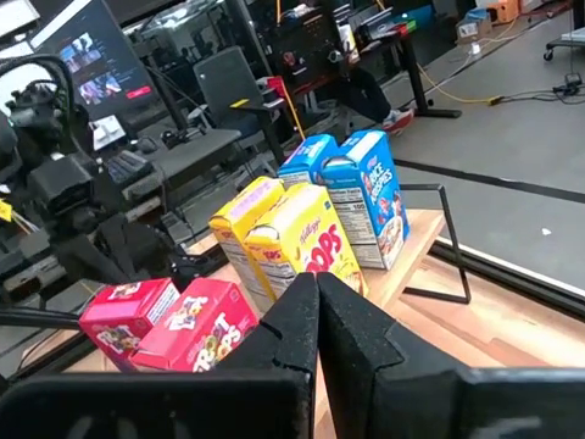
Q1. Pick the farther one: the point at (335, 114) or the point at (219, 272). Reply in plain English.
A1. Farther: the point at (335, 114)

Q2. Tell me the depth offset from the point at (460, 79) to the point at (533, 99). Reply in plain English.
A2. My estimate is -3.1 feet.

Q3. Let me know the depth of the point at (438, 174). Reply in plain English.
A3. The camera is 8.5 feet from the point at (438, 174).

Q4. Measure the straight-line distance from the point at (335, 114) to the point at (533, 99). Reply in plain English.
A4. Roughly 5.0 feet in a straight line.

